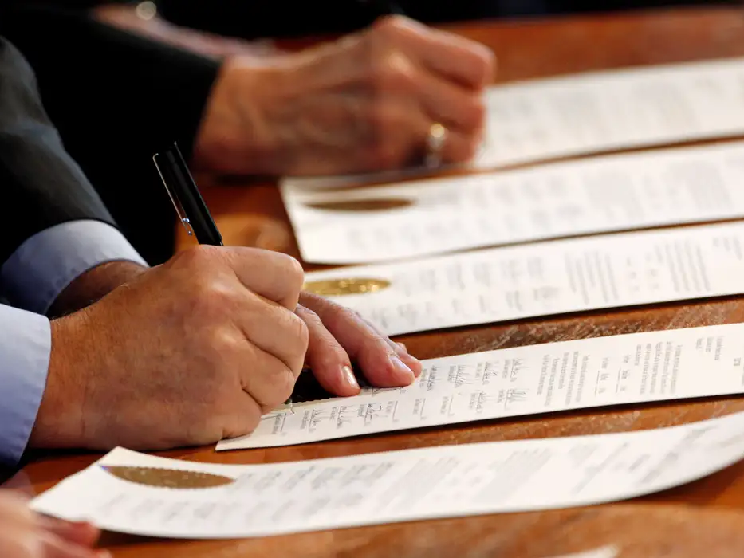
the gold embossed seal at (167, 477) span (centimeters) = 5.5
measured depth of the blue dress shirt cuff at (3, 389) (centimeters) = 85.2
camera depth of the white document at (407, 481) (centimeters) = 79.0
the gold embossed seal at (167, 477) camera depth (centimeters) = 81.2
